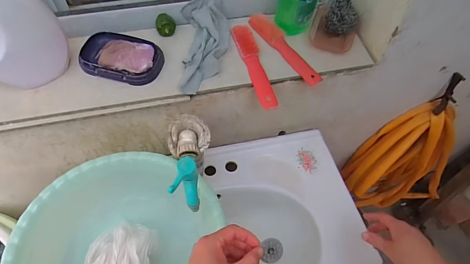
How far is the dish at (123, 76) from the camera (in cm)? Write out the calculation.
Edge pixels: (80, 48), (162, 68)
Real span across the line of sight: about 15.7 cm
Span in pixels = sqrt((162 - 80)^2 + (68 - 48)^2) = 84 px
Focal length: about 300 px
Distance from the camera = focal length * real span / span in pixels = 300 * 15.7 / 84 = 56.1 cm
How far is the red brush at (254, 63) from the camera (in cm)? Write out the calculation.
Edge pixels: (238, 25), (272, 107)
Real span across the line of sight: about 17.7 cm
Span in pixels = sqrt((272 - 238)^2 + (107 - 25)^2) = 89 px
Distance from the camera = focal length * real span / span in pixels = 300 * 17.7 / 89 = 59.7 cm
